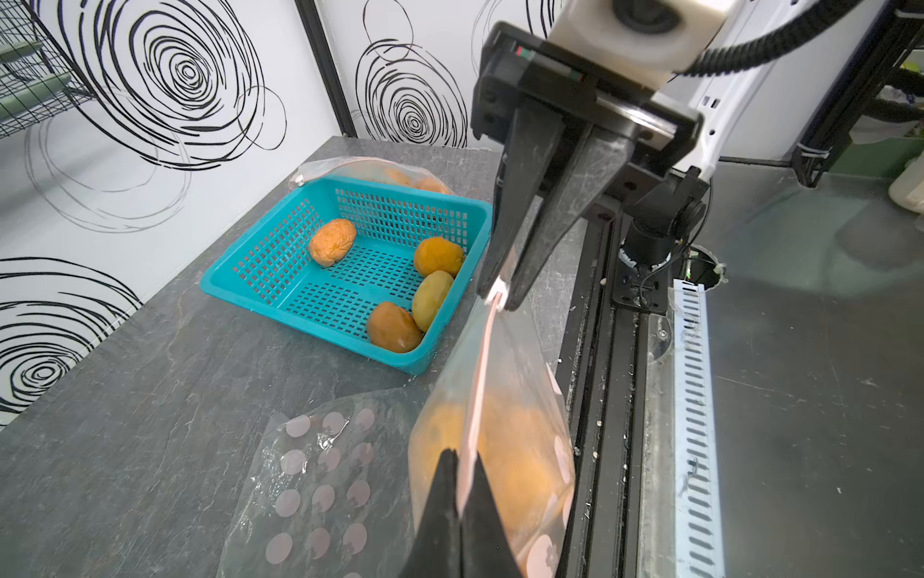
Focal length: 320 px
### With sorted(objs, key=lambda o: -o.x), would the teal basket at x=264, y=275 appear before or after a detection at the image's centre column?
after

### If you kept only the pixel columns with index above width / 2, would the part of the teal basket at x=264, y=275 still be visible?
no

